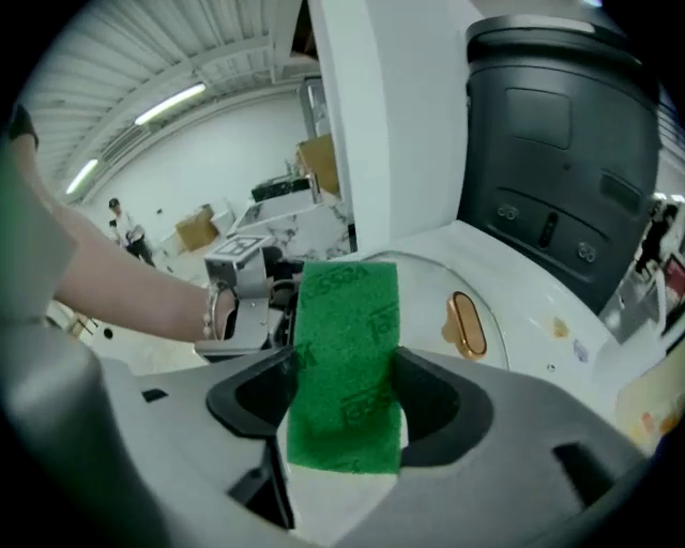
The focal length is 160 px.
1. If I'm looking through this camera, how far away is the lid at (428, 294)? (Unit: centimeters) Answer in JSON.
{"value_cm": 27.7}
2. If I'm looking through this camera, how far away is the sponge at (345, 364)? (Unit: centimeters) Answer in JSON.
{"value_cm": 9.5}
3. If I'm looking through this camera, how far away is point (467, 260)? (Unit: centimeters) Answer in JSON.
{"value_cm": 28.1}
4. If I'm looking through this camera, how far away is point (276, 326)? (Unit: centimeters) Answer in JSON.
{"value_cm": 12.9}
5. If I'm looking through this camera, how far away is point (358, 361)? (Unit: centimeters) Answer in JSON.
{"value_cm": 9.5}
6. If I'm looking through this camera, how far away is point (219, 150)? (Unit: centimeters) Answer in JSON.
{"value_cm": 227.0}
